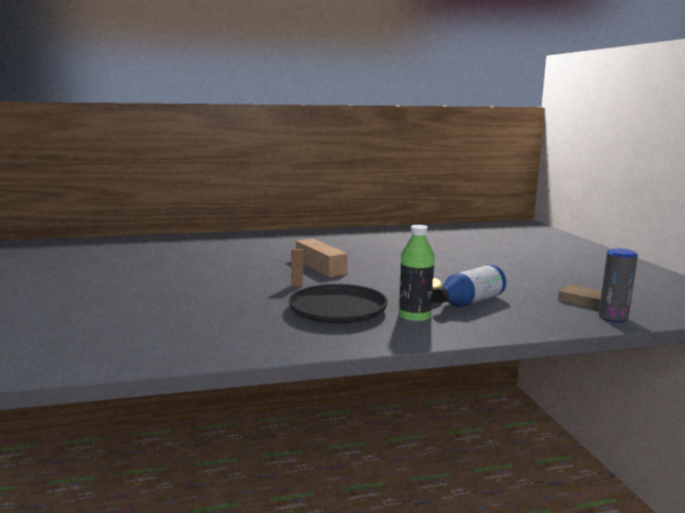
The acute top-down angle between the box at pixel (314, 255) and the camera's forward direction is 31 degrees.
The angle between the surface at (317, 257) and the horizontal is 90 degrees.
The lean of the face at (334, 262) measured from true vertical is 0 degrees.
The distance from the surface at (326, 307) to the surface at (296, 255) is 18 cm.
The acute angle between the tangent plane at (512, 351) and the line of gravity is 0 degrees.
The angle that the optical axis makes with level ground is 15 degrees.
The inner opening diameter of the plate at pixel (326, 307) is 18 cm.
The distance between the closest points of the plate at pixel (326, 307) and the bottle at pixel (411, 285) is 2 cm.
